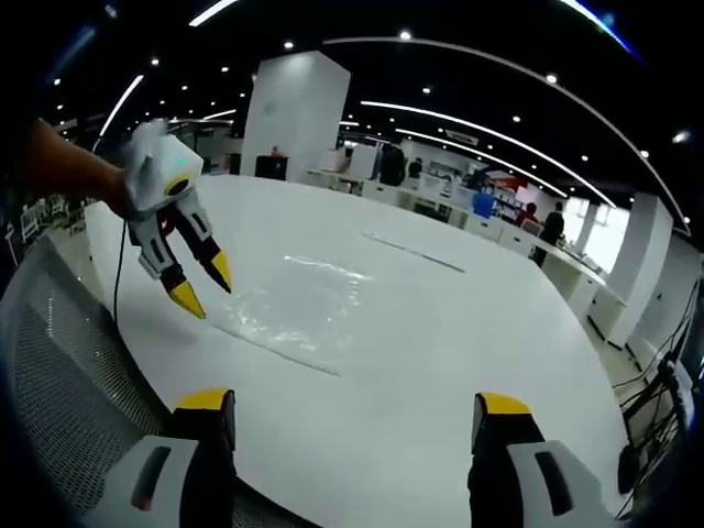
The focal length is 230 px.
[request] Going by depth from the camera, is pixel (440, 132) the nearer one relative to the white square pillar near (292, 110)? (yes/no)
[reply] No.
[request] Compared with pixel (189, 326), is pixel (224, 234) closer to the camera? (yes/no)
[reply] No.
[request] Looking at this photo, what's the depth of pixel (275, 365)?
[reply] 21.9 centimetres or so.
